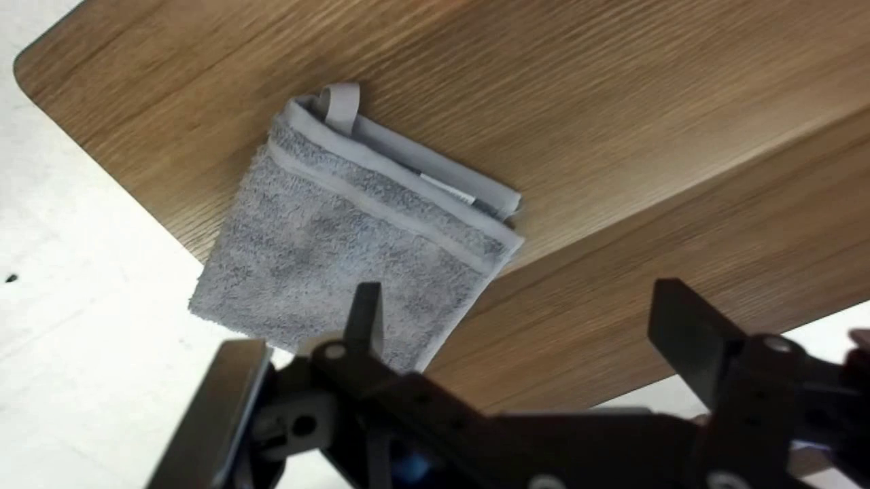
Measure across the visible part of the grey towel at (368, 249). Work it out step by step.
Real size: about 16.1 cm
Endpoints: (242, 181), (470, 305)
Size in the image = sqrt((470 - 242)^2 + (305 - 181)^2) = 260 px
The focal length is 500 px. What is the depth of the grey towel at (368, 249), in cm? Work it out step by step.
Depth = focal length * real size / size in the image = 500 * 16.1 / 260 = 31.0 cm
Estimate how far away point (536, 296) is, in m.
0.360
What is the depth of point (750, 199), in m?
0.321
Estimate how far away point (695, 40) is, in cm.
26.9
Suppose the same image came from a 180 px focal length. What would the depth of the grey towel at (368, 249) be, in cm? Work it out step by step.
Depth = focal length * real size / size in the image = 180 * 16.1 / 260 = 11.1 cm
